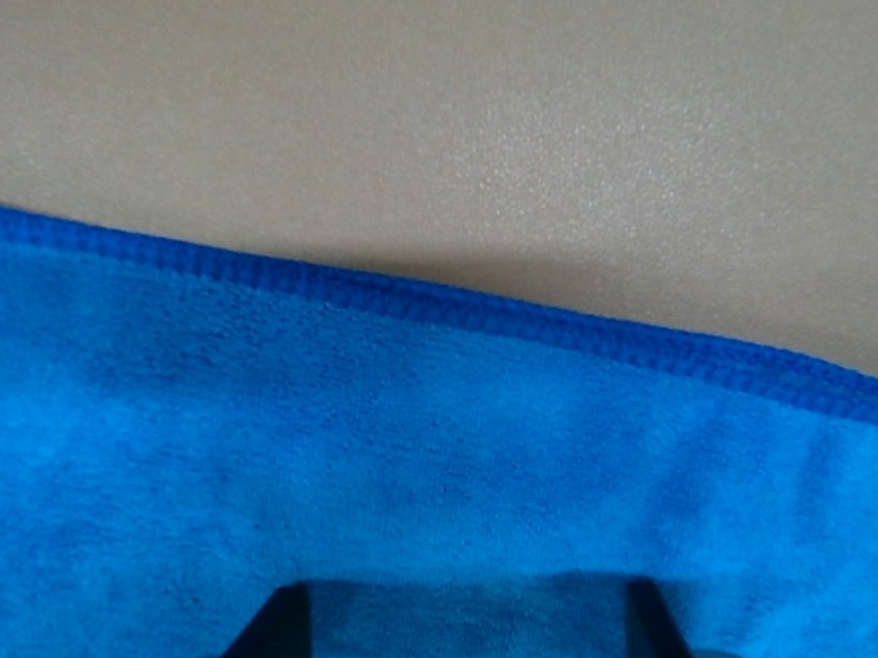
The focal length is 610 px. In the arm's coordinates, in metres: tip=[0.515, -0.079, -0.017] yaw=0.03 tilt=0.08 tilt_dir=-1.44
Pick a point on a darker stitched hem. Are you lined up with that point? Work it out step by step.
Darker stitched hem: at (520, 320)
Going straight down, the gripper lands at: (467, 602)
Error right in the image ≈ 0.014 m
Error up in the image ≈ 0.078 m
Image right, in the arm's axes = (cos(yaw), sin(yaw)) = (cos(0.03), sin(0.03)) = (1.000, 0.030)
Image up, in the arm's axes = (-sin(yaw), cos(yaw)) = (-0.030, 1.000)
Move = error right × image right + error up × image up = 0.014 × (1.000, 0.030) + 0.078 × (-0.030, 1.000) = (0.012, 0.078) m
Target = tip + move = (0.515, -0.079) + (0.012, 0.078) = (0.527, -0.001) m
Distance to move = √(0.012² + 0.078²) = 0.079 m
Lined up (within 0.02 m)? 0.079 ≥ 0.02, so no
